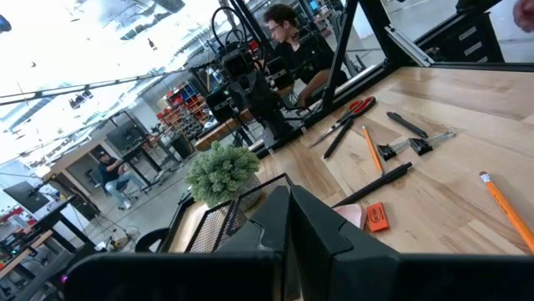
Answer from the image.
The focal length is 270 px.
Prompt: How far does the hand have to reach forward to get level with the orange pencil @ (x=520, y=225), in centimeters?
Response: 9.4 centimeters

Prompt: Please tell me if, in the camera image, the end effector must shift up or down to be aimed at the orange pencil @ (x=520, y=225).
Response: Down

Prompt: For alignment with the orange pencil @ (x=520, y=225), would you move the gripper left or right?
Response: Right

